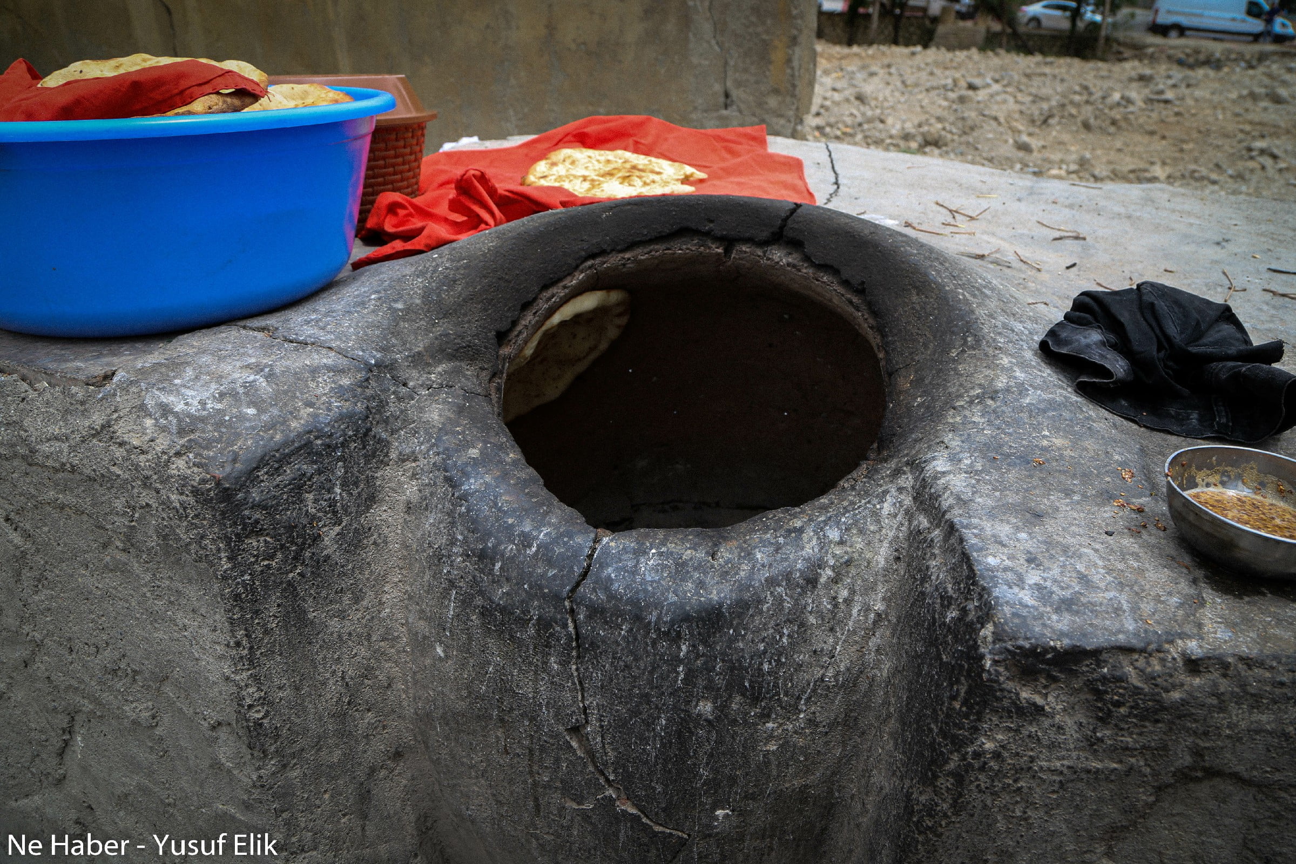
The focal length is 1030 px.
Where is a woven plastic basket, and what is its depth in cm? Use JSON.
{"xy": [386, 135], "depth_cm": 133.2}
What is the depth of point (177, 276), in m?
0.90
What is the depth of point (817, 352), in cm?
134.0
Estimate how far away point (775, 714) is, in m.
0.82
